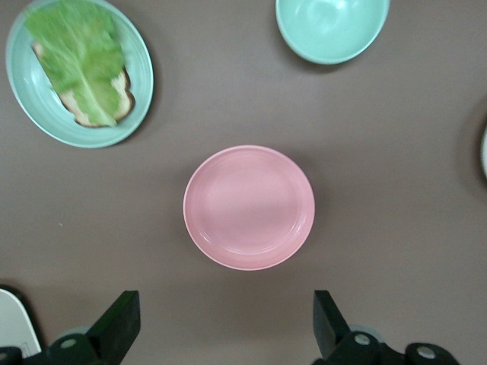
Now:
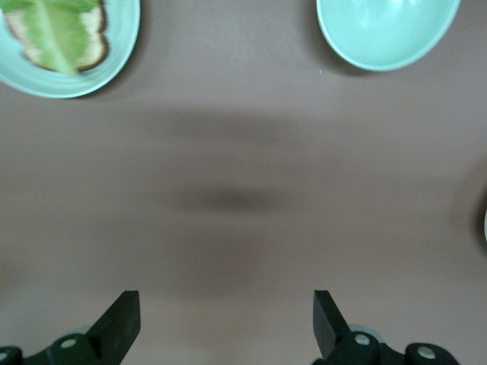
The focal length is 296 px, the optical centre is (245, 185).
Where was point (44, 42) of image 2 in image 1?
[90, 107]
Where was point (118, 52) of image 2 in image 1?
[141, 101]
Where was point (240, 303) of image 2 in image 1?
[284, 291]
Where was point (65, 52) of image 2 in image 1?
[105, 109]
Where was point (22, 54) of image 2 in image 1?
[74, 120]
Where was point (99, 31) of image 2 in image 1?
[125, 90]
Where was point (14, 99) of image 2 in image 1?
[72, 157]
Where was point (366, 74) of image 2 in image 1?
[336, 68]
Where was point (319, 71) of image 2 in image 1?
[299, 75]
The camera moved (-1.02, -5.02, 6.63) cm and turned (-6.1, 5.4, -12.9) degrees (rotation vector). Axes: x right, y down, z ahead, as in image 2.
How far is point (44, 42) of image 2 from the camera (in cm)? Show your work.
Match in image 1: (90, 107)
Lens distortion: small
Without the rotation = (90, 107) rotated by (6.1, -5.4, 12.9) degrees = (73, 27)
Shift in x = 73 - 44 = 29 px
Pixels from centre = 73 - 245 = -172 px
Depth = (focal length * move right - pixels from centre * move ahead) / shift = (296 * (-1.02) - (-172) * 6.63) / 29 = (-301.92 - (-1140.36)) / 29 = 838.44 / 29 = 28.9 cm
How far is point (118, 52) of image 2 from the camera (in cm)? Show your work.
Match in image 1: (141, 101)
Lens distortion: small
Without the rotation = (141, 101) rotated by (6.1, -5.4, 12.9) degrees = (131, 36)
Shift in y = 36 - 52 = -16 px
Pixels from centre = 36 - 185 = -149 px
Depth = (focal length * move down - pixels from centre * move ahead) / shift = (296 * (-5.02) - (-149) * 6.63) / (-16) = (-1485.92 - (-987.87)) / (-16) = -498.05 / (-16) = 31.1 cm
